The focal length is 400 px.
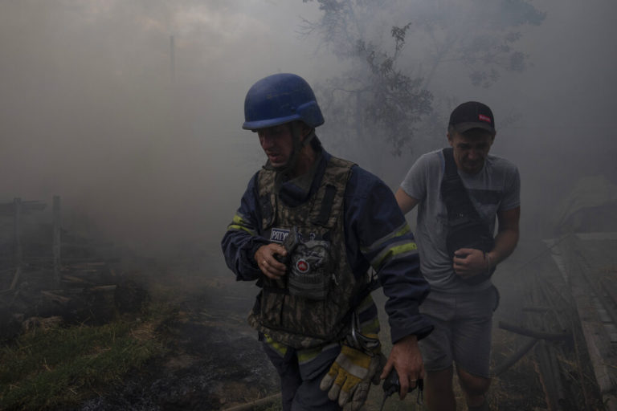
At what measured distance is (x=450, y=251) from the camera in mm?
2518

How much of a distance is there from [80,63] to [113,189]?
4716 mm

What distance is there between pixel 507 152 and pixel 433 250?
13077 millimetres

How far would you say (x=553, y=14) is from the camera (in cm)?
1456

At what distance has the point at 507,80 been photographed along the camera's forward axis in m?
13.7

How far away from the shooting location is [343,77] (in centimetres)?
1030

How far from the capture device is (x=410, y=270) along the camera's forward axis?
161 cm

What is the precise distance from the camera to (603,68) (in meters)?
14.7

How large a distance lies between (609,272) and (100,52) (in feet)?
48.8

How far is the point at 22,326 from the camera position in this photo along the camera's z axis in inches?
185

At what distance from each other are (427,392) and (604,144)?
50.2 ft

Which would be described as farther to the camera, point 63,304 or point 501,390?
point 63,304

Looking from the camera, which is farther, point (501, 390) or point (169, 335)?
point (169, 335)

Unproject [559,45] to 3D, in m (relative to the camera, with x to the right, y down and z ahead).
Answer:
(9.23, -5.89, 14.68)

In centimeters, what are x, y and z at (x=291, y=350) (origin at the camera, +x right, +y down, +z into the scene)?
(-8, 66, 183)

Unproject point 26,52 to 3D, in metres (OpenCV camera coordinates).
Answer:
(-8.69, -4.71, 12.28)

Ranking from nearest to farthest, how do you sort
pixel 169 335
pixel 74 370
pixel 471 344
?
pixel 471 344, pixel 74 370, pixel 169 335

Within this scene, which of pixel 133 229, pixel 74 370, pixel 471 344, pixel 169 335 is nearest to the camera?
pixel 471 344

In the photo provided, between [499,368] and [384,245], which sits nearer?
[384,245]

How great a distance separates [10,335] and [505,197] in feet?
17.3

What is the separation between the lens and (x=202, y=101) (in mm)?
16453

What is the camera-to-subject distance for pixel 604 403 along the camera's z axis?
2689 millimetres

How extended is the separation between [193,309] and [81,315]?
145cm
